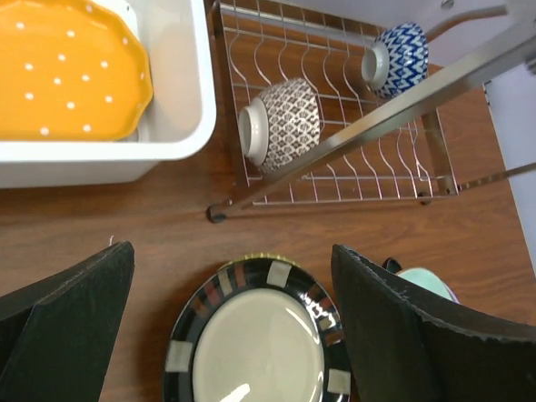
- In this wrist-cam shot, is the orange scalloped dotted plate seen at (x=52, y=67) right of the fingers?
- no
- Tell me how much farther the gripper must advance to line up with the orange scalloped dotted plate seen at (x=52, y=67).
- 0.247 metres
